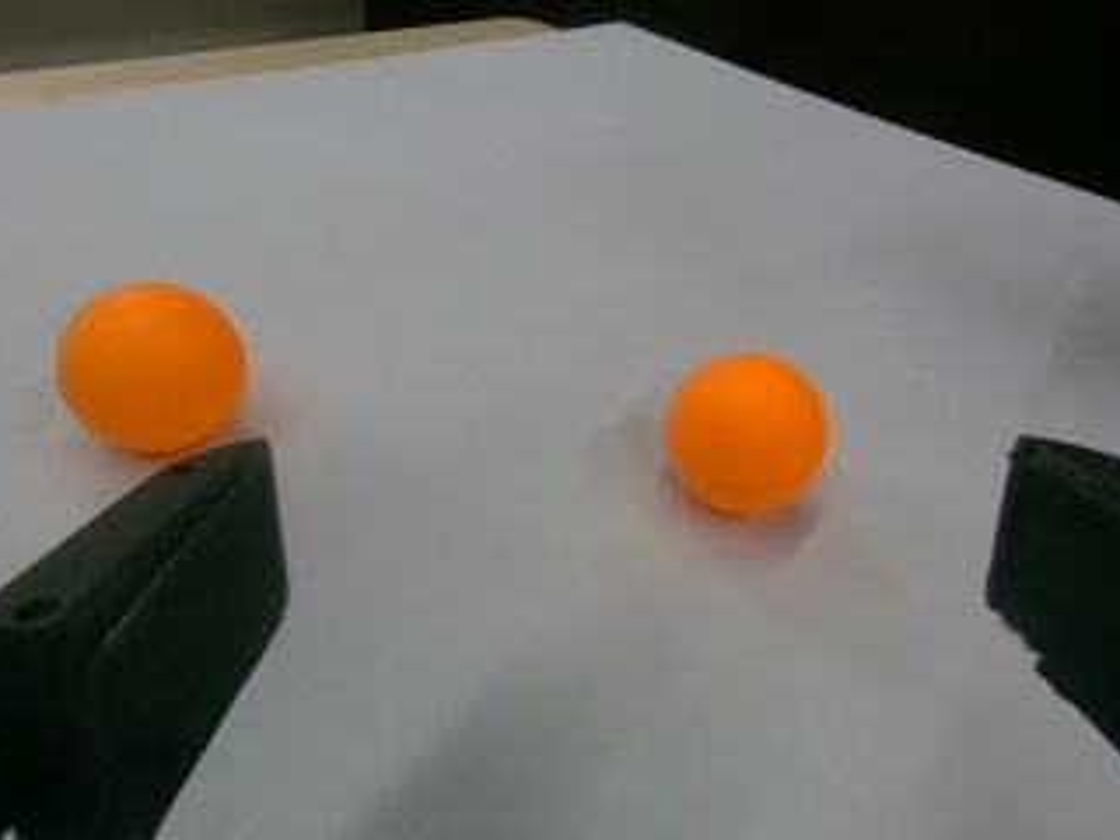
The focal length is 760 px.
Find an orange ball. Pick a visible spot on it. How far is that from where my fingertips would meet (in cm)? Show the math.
Where the fingertips would meet: at (625, 463), depth ~ 11.2 cm
Orange ball: at (152, 358), depth ~ 16.3 cm
Forward = object depth - fingertip depth = 16.3 - 11.2 = 5.1 cm
Right of the fingertips ~ -9.7 cm
Down from the fingertips ~ -2.0 cm
Straight-line distance = sqrt(forward**2 + right**2 + down**2) = sqrt(5.1**2 + (-9.7)**2 + (-2.0)**2) = 11.1 cm
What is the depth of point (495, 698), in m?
0.148
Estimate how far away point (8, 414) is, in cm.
18.4
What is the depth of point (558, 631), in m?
0.161
